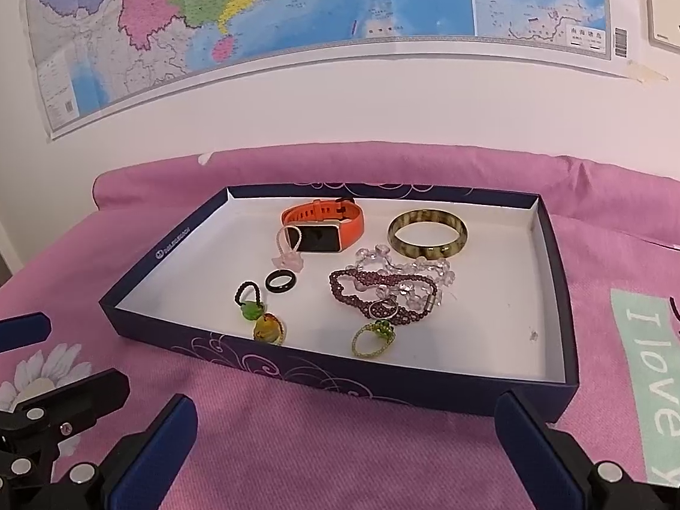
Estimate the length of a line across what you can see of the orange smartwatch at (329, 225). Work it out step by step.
Physical size ≈ 6.1 cm
Edge pixels: (285, 228), (364, 223)
Apparent size = √((364 − 285)² + (228 − 223)²) = 79 px
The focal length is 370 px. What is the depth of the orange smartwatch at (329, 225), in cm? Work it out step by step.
Depth = focal length × physical size ÷ apparent size = 370 × 6.1 ÷ 79 = 28.6 cm
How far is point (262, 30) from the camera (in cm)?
31.7
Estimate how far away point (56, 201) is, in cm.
65.7
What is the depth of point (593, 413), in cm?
14.6
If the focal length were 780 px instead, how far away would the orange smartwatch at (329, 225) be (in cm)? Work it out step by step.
Depth = focal length × physical size ÷ apparent size = 780 × 6.1 ÷ 79 = 60.2 cm
